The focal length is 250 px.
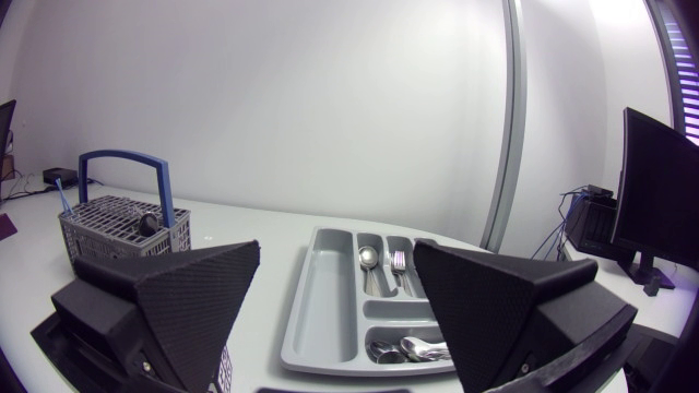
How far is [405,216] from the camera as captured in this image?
2.803 feet

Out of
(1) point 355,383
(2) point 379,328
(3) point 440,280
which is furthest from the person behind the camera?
(2) point 379,328

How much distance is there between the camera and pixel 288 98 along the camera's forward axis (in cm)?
74.2

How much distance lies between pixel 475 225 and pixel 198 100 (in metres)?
1.138

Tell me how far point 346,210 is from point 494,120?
0.670 meters

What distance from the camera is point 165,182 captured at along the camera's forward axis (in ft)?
0.873

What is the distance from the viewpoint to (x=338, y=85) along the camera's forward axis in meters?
0.747

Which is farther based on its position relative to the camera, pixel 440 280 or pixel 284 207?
pixel 284 207

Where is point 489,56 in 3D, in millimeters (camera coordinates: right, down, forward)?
(598, -509, 761)

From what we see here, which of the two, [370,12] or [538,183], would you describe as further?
[538,183]

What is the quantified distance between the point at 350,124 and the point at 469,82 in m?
0.486

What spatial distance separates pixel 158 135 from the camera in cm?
71.6

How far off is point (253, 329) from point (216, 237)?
31.2cm

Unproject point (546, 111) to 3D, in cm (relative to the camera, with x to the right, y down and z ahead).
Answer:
(95.3, -33.2, 81.1)

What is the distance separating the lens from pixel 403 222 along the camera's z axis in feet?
2.815

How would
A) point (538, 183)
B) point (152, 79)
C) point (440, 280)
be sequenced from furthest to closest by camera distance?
point (538, 183)
point (152, 79)
point (440, 280)

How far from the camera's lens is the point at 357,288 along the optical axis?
33.8cm

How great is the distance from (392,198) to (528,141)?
0.667 metres

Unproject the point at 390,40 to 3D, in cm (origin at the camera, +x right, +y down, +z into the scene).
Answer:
(17.2, -48.4, 72.9)

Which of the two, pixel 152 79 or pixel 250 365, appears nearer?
pixel 250 365

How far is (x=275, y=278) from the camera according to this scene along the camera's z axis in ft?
1.359

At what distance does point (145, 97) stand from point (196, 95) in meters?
0.241

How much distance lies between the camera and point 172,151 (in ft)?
2.406
